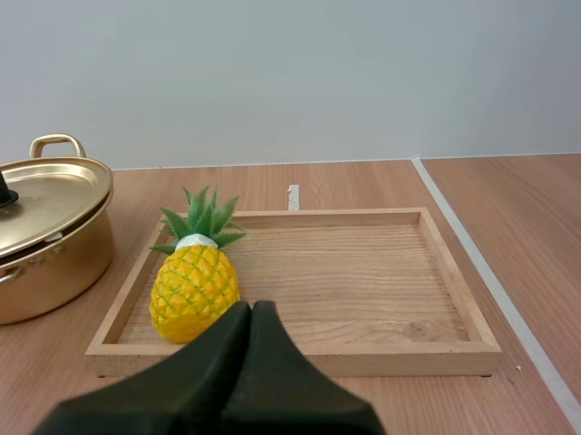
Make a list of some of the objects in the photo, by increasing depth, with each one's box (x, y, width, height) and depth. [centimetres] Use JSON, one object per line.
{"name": "yellow toy pineapple", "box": [150, 188, 95, 155], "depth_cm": 21.4}
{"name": "gold metal pot", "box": [0, 134, 113, 190], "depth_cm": 24.9}
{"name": "wooden tray", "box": [86, 208, 414, 168], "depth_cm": 27.5}

